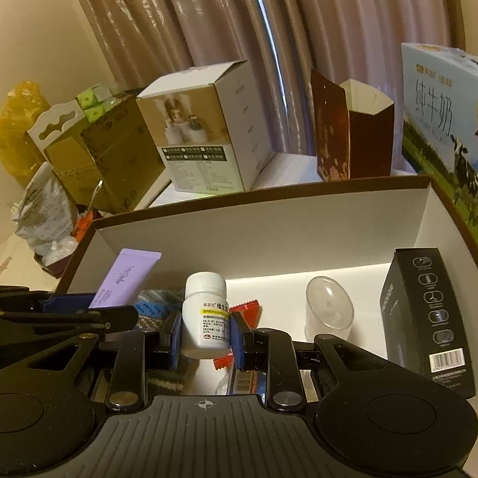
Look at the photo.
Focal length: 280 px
Q: Depth estimate for the knitted striped cloth at pixel <154, 305>, please.
A: About 29.3 centimeters.
Q: From this photo, how wide is the white pill bottle at pixel <204, 329>?
A: About 2.3 centimeters.
